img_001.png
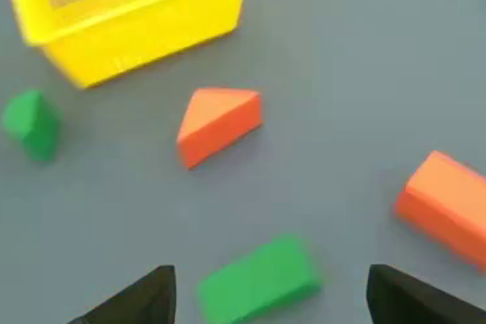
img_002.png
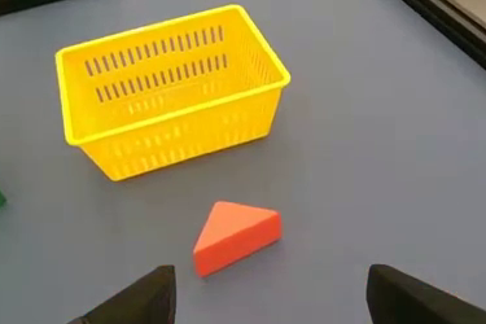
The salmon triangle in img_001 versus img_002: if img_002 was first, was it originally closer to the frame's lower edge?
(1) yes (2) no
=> (1)
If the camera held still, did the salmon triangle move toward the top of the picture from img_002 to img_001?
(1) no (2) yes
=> (2)
